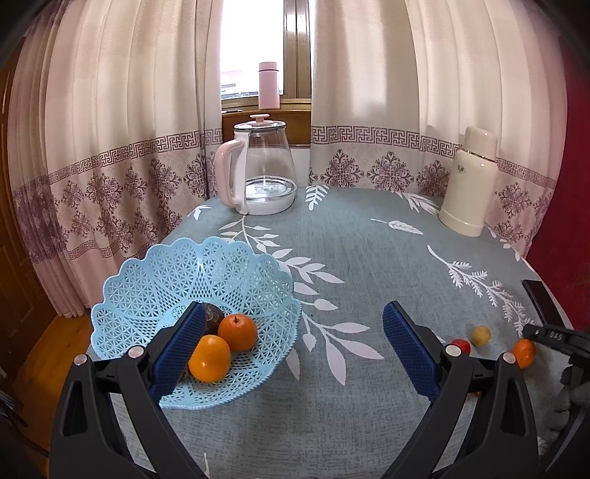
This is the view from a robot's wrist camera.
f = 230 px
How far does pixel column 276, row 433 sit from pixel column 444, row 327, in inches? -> 8.8
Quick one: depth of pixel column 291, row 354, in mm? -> 207
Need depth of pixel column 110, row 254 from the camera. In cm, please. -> 77.6
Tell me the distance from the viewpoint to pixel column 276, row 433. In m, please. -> 0.135
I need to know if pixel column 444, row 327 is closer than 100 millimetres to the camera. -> no
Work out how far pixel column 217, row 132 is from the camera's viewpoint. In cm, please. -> 59.2
